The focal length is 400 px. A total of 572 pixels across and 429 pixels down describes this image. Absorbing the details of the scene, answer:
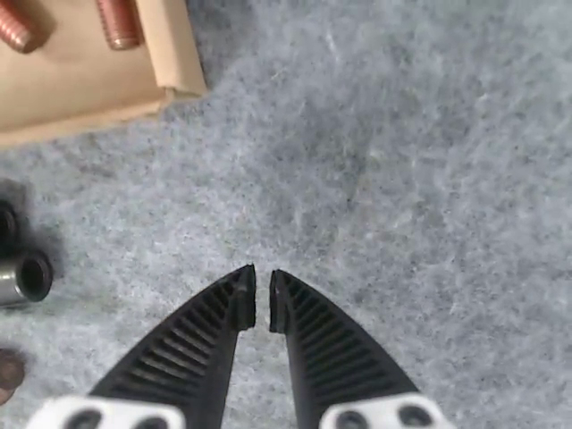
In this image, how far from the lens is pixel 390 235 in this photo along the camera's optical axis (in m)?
0.14

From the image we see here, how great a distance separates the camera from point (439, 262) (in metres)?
0.14

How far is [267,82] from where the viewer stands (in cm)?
12.7

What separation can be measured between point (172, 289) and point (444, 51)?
0.390 feet

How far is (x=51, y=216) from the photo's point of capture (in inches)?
5.56

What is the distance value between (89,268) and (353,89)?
4.32 inches

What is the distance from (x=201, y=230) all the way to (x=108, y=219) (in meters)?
0.03

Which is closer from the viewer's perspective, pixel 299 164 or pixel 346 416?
pixel 346 416

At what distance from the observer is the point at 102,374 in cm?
15.5

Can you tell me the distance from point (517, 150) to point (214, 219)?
0.10 meters

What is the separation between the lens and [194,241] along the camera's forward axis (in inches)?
5.56

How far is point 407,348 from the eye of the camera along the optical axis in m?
0.15

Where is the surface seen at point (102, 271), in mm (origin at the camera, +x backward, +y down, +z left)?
(-145, 22, 64)

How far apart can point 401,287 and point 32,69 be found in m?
0.14

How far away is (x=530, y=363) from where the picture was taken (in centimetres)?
14.8

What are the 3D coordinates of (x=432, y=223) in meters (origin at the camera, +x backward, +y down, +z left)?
(-0.136, 0.004, -0.050)

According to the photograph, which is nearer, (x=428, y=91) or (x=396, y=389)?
(x=396, y=389)

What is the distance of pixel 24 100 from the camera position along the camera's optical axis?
0.13 metres

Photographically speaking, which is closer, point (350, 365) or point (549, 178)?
point (350, 365)

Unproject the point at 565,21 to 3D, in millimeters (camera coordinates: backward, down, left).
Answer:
(-119, -56, -84)

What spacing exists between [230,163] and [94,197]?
0.05 metres
